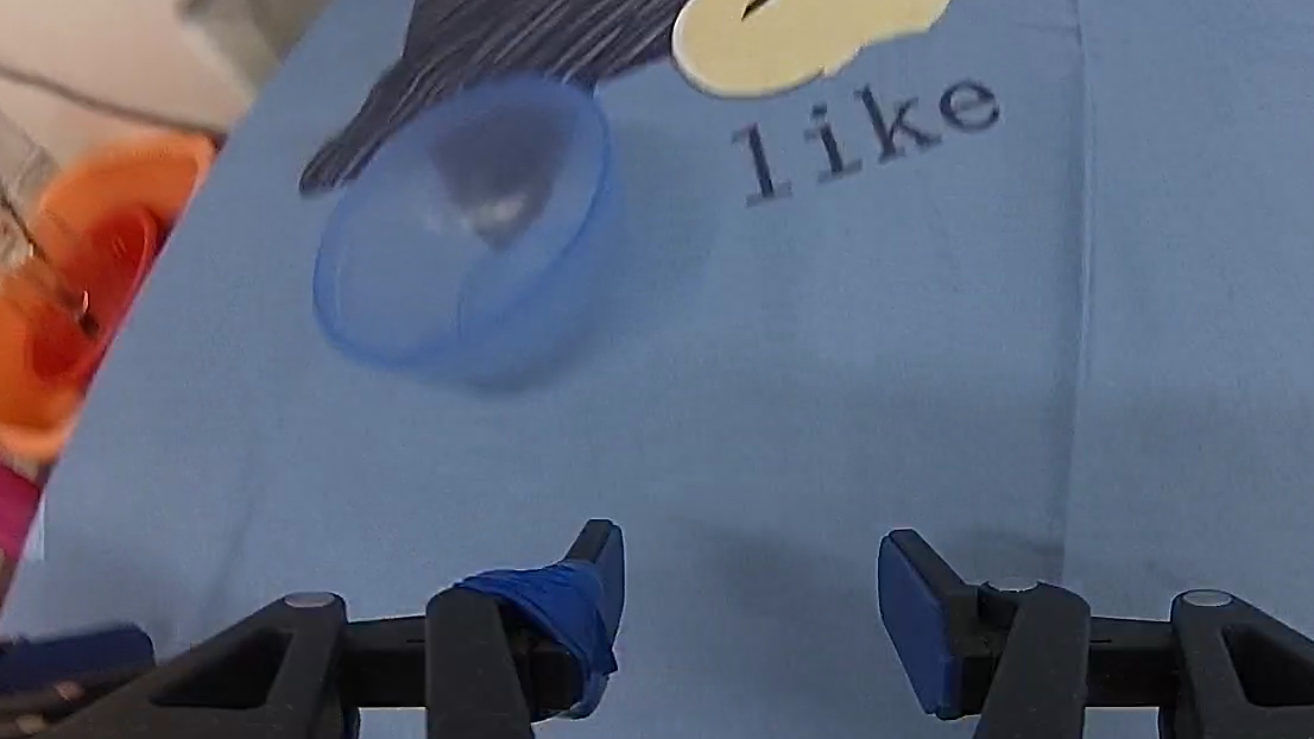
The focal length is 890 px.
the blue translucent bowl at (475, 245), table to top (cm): 4
